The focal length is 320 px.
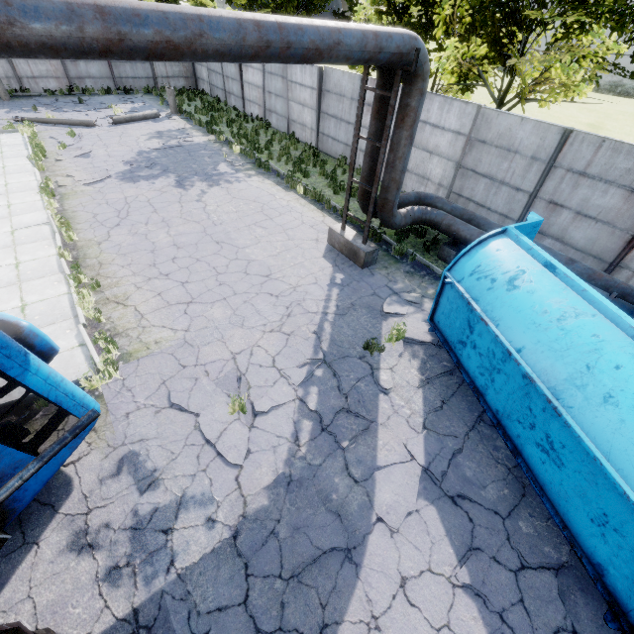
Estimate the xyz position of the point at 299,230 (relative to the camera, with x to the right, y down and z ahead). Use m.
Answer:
(-0.60, -3.02, 11.03)

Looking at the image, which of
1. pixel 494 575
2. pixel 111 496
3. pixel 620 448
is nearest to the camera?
pixel 620 448

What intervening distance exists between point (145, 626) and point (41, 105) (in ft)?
92.3

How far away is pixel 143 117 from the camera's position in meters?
19.2

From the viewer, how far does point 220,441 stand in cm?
540

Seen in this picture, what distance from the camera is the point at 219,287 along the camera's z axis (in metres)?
8.44

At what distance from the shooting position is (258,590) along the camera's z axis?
4070 mm

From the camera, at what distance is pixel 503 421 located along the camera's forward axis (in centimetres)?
525

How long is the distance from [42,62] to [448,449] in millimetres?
32554

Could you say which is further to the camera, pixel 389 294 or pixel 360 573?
pixel 389 294

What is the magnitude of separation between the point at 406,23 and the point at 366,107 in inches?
158

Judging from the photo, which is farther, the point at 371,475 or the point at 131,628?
the point at 371,475

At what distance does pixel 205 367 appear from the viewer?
6.56 meters

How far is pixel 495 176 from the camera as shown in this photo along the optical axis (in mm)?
10820

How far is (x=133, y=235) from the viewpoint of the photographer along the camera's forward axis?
9.97m

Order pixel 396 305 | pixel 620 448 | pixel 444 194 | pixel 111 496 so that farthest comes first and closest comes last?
pixel 444 194 → pixel 396 305 → pixel 111 496 → pixel 620 448

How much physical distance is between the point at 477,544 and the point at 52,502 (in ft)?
20.5

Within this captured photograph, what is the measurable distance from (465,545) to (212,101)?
2885cm

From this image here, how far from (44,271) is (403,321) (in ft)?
31.1

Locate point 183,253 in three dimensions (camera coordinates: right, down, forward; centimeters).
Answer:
(-398, -191, 948)

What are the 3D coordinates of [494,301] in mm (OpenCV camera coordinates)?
(2956, -255, 5270)

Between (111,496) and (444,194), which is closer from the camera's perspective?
(111,496)

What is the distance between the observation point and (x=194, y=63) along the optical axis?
26156 millimetres
